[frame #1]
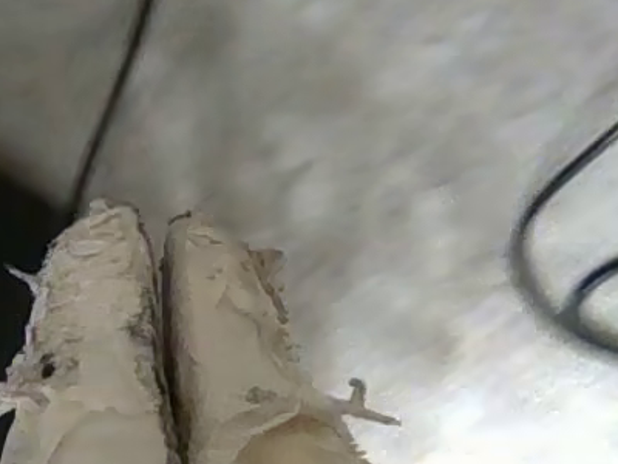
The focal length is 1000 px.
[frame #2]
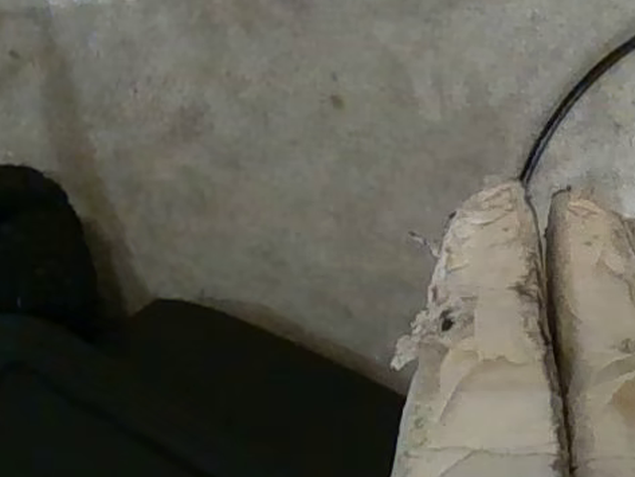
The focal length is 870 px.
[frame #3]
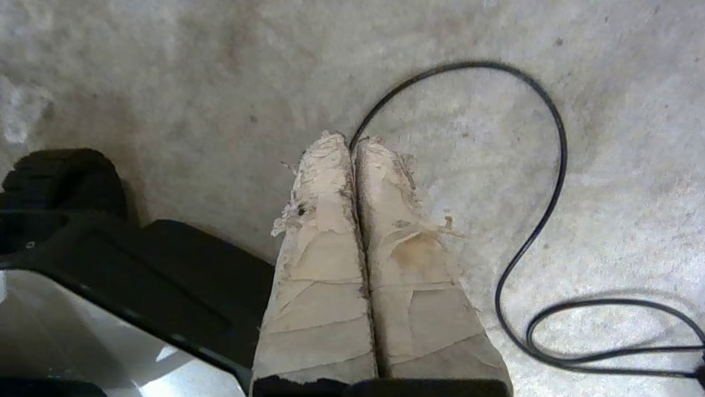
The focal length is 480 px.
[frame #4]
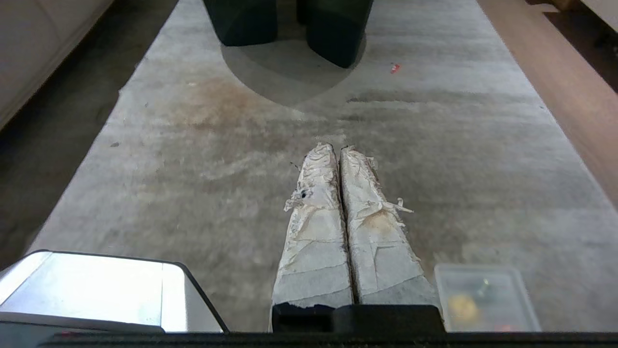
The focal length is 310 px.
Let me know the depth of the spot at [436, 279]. 25.4 inches
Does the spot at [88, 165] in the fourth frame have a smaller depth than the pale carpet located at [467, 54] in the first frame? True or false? False
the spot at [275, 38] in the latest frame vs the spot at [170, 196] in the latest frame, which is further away The spot at [275, 38] in the latest frame
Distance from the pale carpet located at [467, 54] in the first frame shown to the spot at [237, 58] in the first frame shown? 3.8 inches
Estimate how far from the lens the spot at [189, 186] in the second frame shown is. 19.4 inches
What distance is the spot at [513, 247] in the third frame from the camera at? 20.6 inches
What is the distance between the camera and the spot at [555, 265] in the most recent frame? 28.9 inches
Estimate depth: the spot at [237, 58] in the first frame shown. 17.4 inches
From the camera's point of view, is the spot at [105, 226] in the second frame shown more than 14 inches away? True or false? True
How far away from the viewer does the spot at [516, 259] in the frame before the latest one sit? 20.5 inches
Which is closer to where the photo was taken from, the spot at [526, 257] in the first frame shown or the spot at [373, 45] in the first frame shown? The spot at [373, 45] in the first frame shown
